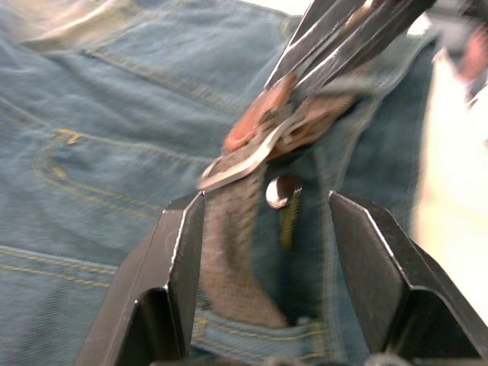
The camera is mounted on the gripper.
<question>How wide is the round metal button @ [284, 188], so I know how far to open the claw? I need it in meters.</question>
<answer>0.015 m</answer>
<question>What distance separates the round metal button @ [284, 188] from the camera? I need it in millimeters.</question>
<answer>I'd estimate 154 mm.</answer>
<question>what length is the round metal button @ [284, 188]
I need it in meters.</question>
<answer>Around 0.021 m, longest side.</answer>
